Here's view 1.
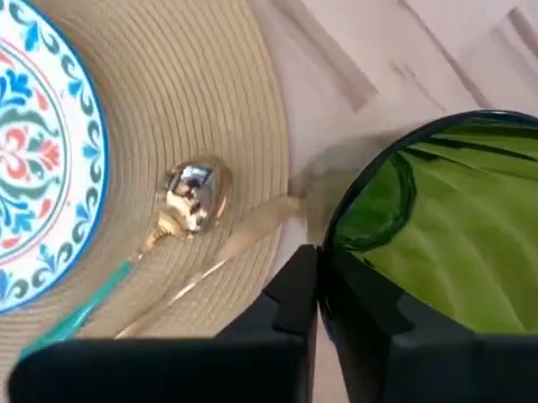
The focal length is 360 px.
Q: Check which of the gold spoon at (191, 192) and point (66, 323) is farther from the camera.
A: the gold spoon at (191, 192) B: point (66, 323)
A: B
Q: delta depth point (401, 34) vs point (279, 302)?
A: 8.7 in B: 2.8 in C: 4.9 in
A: C
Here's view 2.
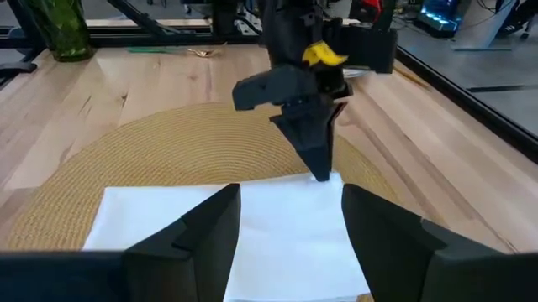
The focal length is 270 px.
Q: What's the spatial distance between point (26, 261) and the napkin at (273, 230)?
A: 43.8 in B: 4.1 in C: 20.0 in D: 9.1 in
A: D
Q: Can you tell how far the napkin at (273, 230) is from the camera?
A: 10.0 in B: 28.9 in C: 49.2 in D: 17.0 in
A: A
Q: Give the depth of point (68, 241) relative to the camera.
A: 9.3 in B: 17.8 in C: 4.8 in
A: A
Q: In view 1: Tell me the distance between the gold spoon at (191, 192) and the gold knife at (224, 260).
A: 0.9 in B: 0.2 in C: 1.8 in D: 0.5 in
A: C
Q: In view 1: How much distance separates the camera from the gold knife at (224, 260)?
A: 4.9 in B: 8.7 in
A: B
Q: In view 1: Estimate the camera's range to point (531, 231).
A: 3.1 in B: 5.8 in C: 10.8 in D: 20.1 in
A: B
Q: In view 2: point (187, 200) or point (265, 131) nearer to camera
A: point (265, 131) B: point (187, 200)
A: B
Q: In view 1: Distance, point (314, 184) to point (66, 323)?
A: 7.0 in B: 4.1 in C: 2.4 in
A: A
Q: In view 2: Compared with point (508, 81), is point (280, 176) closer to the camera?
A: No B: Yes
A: B
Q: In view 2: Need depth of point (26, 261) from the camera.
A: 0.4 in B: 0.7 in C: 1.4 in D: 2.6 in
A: C
